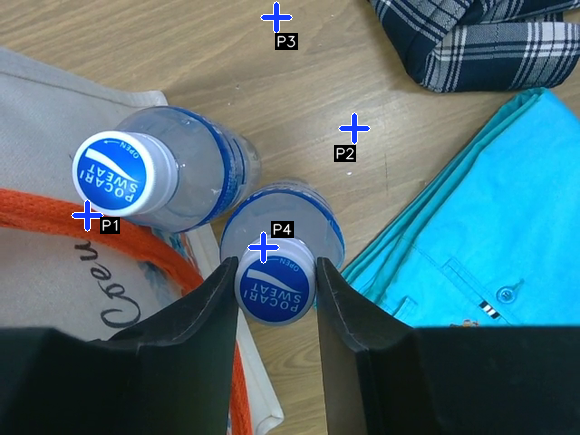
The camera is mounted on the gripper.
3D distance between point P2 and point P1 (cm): 23.9
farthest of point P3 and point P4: point P3
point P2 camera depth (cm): 31.8
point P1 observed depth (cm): 13.7
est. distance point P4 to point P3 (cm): 25.3
